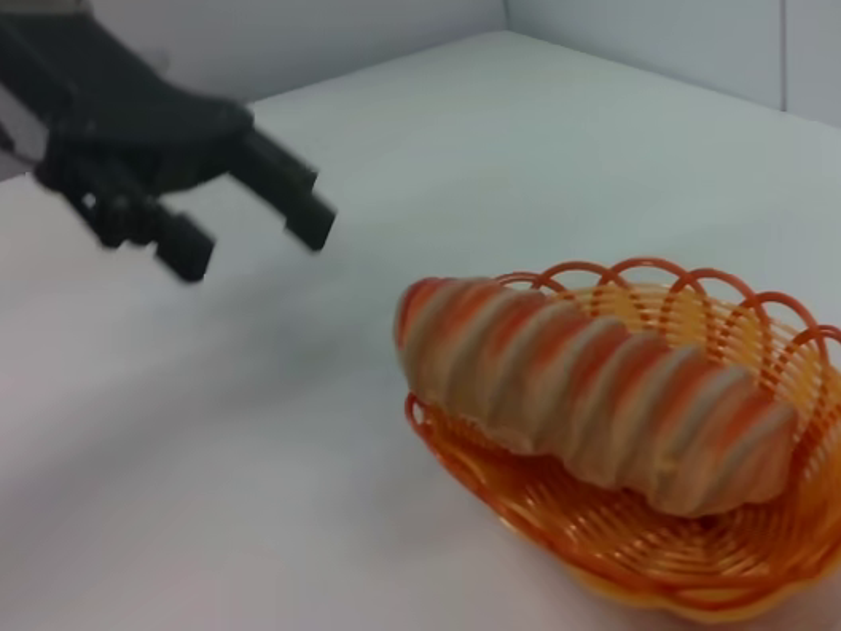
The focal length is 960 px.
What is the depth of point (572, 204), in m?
0.603
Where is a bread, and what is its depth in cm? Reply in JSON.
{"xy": [639, 415], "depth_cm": 31.8}
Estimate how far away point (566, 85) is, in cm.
81.9
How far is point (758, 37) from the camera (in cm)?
68.3
